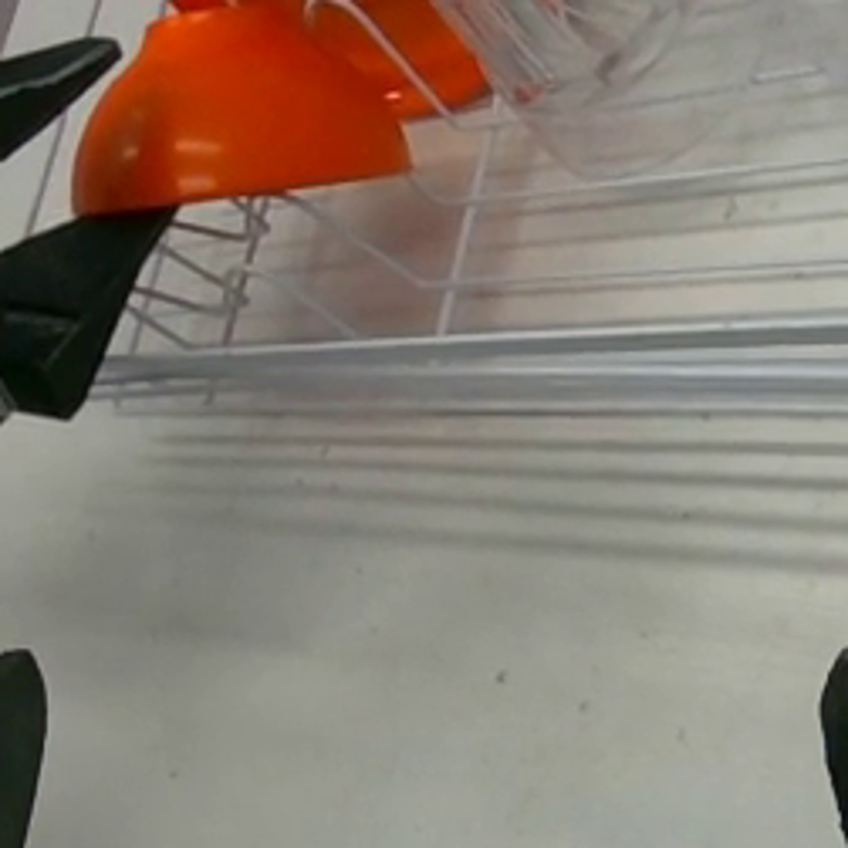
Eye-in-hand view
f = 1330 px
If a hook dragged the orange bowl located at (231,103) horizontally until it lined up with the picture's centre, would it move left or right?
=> right
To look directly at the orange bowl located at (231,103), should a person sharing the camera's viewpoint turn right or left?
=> left
